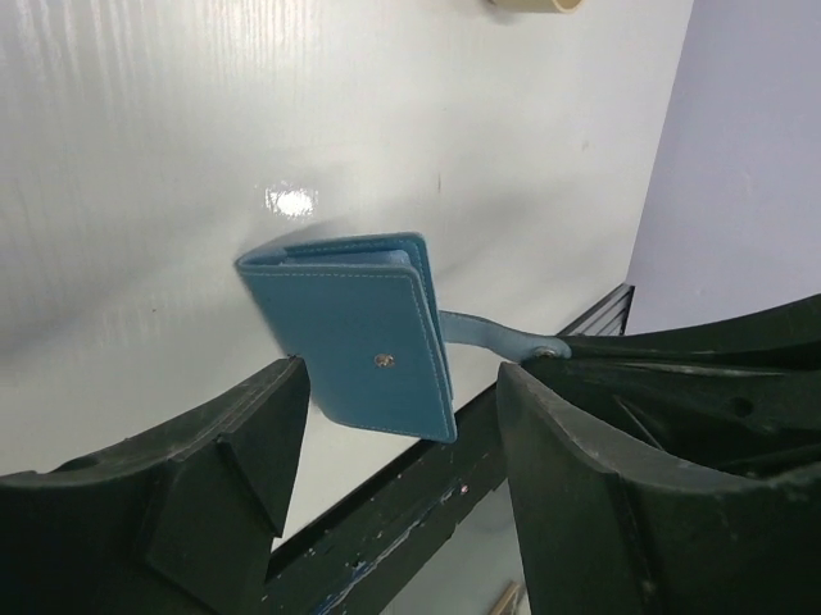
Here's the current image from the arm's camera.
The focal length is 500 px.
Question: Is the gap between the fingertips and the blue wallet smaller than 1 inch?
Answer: no

